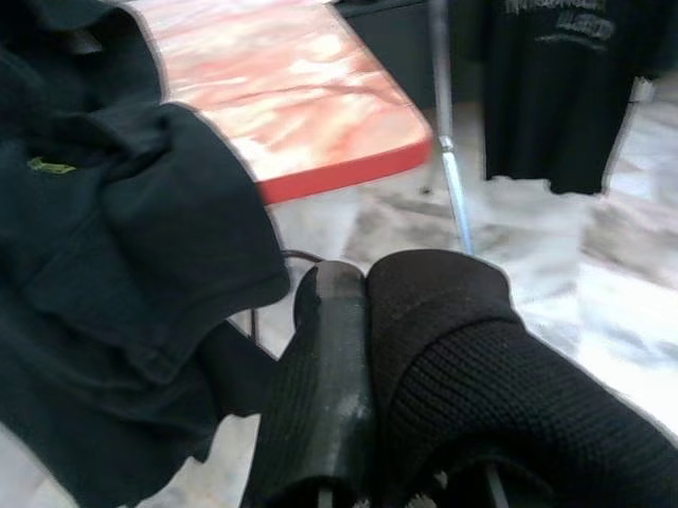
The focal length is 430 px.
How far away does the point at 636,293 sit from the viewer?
1.005m

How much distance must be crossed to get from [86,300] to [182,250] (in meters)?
0.056

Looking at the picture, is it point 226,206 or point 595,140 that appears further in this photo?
point 595,140

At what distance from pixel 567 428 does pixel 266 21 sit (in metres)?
0.586

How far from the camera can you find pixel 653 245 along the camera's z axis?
110.1 centimetres

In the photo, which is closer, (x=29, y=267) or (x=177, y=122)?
(x=29, y=267)

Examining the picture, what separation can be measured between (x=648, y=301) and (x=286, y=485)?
116.4 cm

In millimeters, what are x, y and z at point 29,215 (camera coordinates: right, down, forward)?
(-163, -20, 221)

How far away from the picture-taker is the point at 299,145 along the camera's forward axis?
0.909 feet

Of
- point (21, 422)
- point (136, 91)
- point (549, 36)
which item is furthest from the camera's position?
point (549, 36)

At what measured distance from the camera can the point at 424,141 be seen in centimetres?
26.1

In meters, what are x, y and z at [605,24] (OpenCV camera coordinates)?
(0.531, -0.465, 0.860)

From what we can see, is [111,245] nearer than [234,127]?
Yes

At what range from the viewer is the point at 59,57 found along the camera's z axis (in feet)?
1.017

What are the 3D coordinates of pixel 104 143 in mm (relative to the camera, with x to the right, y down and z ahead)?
(-141, -66, 251)

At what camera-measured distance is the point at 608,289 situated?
1.025 meters

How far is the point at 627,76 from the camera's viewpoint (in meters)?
0.877

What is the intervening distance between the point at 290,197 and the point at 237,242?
42 millimetres

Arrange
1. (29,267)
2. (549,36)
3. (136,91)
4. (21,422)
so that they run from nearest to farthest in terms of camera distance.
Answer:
1. (29,267)
2. (21,422)
3. (136,91)
4. (549,36)

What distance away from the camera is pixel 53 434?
11.19 inches

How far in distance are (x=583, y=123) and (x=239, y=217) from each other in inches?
39.50

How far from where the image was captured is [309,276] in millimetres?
104

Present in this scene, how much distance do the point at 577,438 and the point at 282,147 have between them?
0.242m
